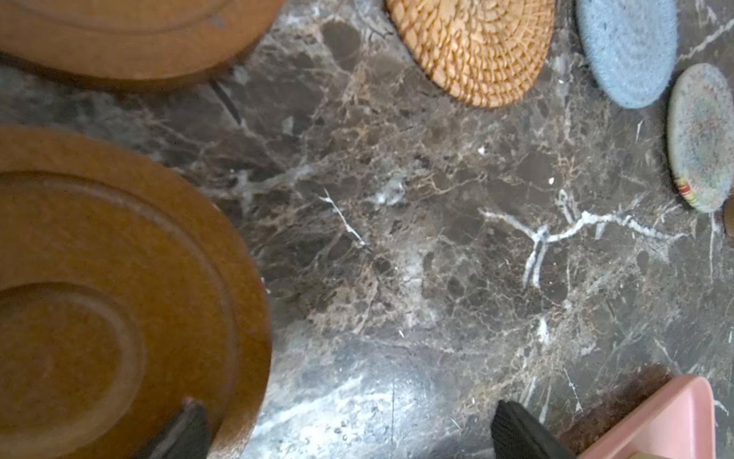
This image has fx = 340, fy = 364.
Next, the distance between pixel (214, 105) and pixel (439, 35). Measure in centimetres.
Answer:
My estimate is 9 cm.
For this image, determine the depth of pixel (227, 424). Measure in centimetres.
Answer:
About 10 cm from the camera.
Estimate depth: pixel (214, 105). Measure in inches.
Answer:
Maybe 4 in.
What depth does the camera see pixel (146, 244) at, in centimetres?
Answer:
Its depth is about 9 cm.
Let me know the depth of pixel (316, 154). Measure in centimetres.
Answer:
12 cm.
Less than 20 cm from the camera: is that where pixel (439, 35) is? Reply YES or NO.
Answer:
YES
